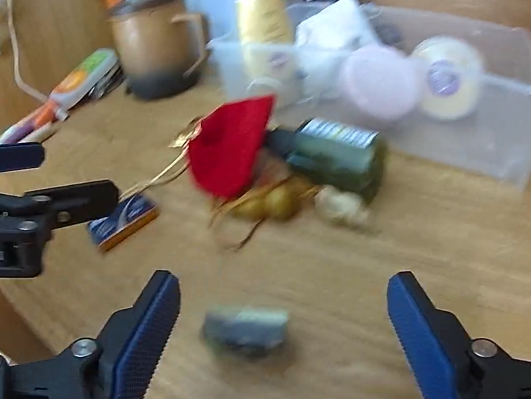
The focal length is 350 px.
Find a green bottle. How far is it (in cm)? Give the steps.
Pixel: (342, 156)
Edges: (315, 183), (338, 122)
Apparent span = sqrt((338 - 315)^2 + (183 - 122)^2) = 65 px
Actual span ≈ 3.9 cm
Depth = focal length * actual span / apparent span = 350 * 3.9 / 65 = 21.0 cm
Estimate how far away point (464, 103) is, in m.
0.19
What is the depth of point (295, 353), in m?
0.14
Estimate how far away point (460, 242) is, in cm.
17.9
